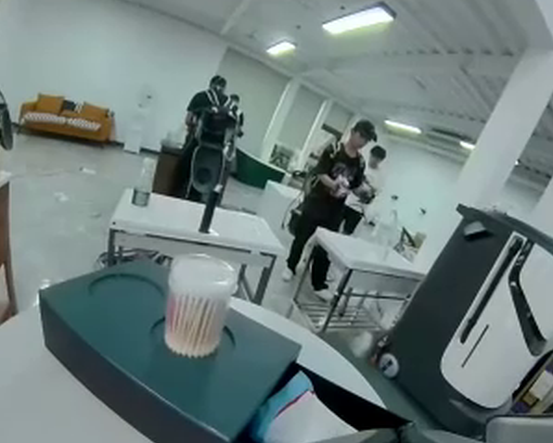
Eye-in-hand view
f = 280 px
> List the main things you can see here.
A dark green box, a clear container of thin sticks, white tables, an orange sofa with cushions, several people, ceiling lights and a large dark grey and white object on the right.
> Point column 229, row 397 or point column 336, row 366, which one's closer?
point column 229, row 397
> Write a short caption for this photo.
A tilted view of a bright room with people standing near white tables, and a clear container of thin sticks on a dark green box up front.
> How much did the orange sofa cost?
The photo doesn't show what the sofa cost, so I can't tell.
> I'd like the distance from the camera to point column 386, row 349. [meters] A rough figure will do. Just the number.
1.4
